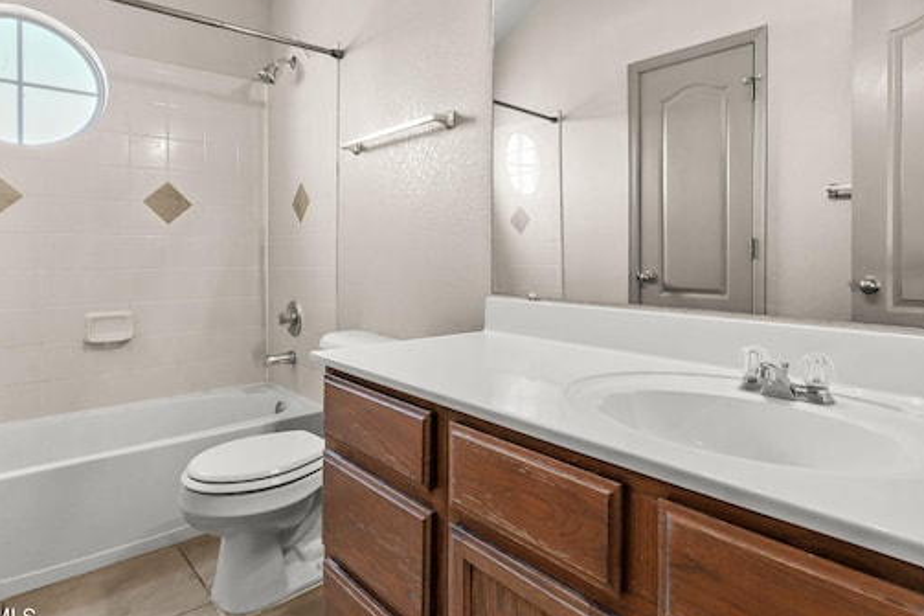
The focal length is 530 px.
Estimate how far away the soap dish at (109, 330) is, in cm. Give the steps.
Edge pixels: (84, 328), (134, 328)
Actual span ≈ 22.6 cm
Apparent span = 134 - 84 = 50 px
Depth = focal length * actual span / apparent span = 530 * 22.6 / 50 = 239.6 cm
